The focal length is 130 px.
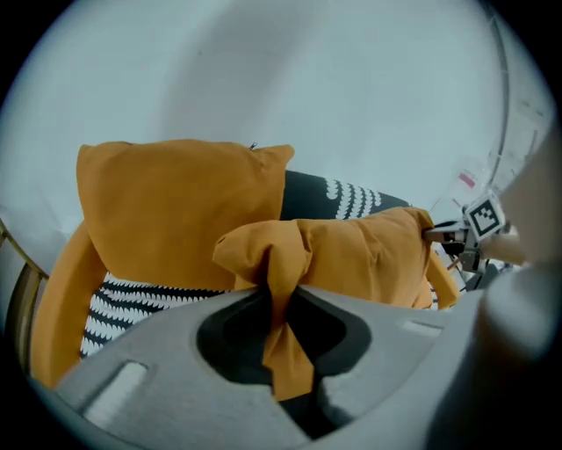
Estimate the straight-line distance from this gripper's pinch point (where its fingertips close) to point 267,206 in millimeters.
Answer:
161

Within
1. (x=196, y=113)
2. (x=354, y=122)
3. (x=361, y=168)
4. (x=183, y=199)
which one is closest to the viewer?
(x=183, y=199)

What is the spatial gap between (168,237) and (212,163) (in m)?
0.158

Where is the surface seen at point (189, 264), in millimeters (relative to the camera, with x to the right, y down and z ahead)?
(-193, 89, 242)

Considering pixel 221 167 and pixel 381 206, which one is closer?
pixel 221 167

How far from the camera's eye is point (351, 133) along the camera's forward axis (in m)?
0.343

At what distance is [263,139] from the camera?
322mm

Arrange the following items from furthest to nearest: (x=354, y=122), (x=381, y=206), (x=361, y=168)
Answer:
1. (x=381, y=206)
2. (x=361, y=168)
3. (x=354, y=122)

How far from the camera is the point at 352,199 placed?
1.494 feet

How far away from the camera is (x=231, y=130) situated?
288 millimetres

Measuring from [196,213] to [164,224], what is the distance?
67 millimetres

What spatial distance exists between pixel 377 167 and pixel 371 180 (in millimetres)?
61

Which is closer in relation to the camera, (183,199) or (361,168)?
(183,199)

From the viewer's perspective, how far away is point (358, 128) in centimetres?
33.4

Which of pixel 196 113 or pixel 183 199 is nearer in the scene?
pixel 183 199

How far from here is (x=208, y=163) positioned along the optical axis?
0.192m

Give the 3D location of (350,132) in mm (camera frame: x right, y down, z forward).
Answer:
(219, -281, 340)

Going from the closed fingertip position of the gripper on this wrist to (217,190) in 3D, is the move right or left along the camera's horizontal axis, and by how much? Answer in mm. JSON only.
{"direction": "left", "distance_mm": 112}

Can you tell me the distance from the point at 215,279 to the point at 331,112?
533mm

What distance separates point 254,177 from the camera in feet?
0.731

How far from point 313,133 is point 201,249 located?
40.5cm

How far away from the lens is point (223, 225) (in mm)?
223

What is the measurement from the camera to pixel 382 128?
0.334 meters

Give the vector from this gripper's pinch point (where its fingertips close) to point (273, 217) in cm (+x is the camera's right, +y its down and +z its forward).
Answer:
(-2.2, -6.3, 15.2)

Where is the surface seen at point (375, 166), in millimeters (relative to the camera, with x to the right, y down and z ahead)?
(377, -222, 441)

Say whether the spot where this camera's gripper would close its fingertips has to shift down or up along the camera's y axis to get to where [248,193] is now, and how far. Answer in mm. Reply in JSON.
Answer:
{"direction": "up", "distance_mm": 102}
